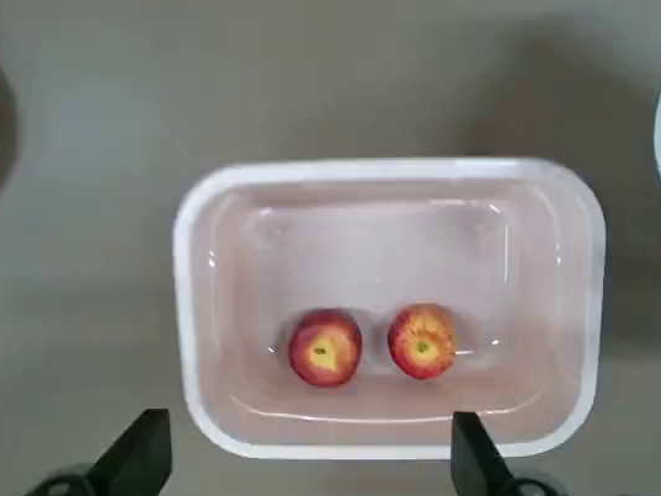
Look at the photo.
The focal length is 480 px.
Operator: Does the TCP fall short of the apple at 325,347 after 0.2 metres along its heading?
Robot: yes
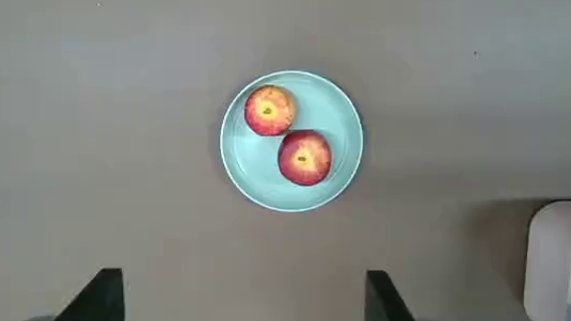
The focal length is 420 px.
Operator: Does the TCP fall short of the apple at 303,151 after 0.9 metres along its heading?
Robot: no
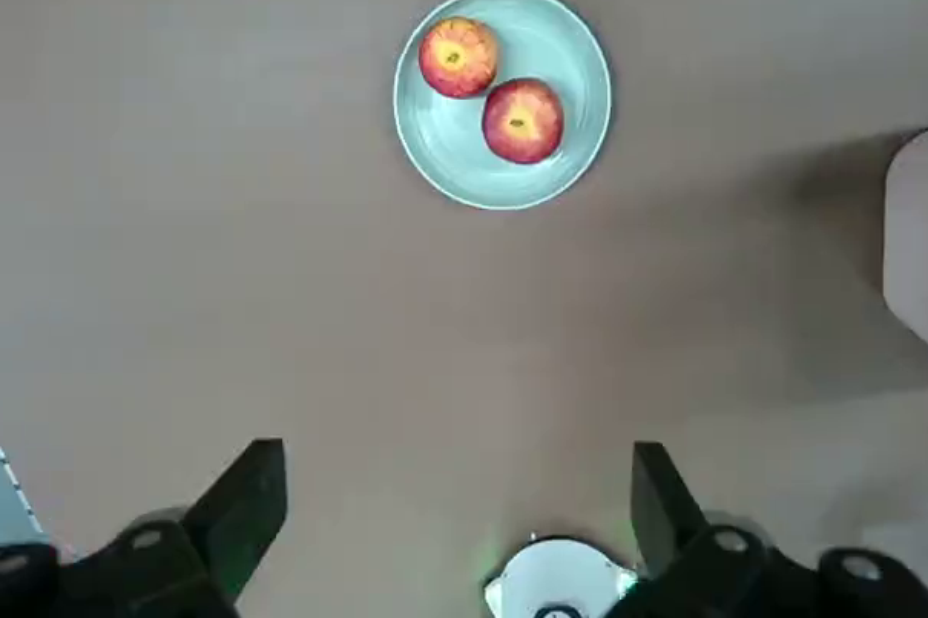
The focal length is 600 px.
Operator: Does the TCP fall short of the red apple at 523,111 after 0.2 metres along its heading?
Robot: yes
